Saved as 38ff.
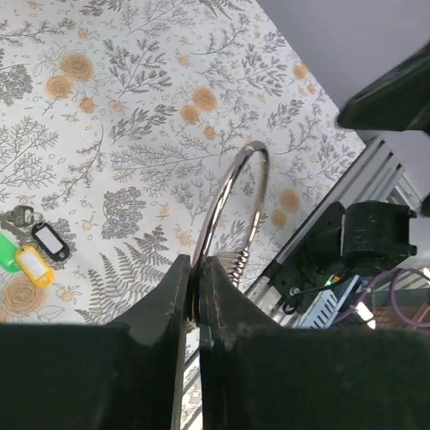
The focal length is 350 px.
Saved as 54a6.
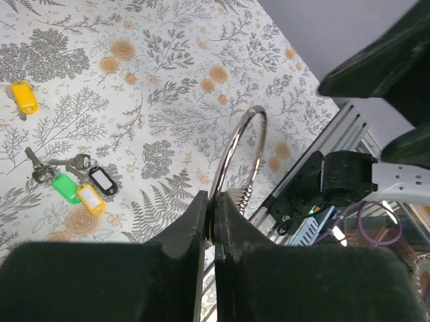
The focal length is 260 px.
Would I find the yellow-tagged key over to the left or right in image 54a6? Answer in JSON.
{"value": "left"}
